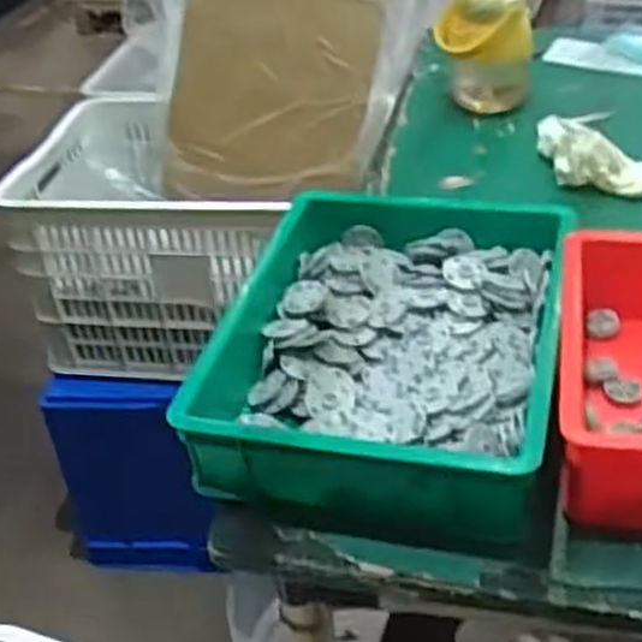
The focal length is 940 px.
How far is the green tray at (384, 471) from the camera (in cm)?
82.3
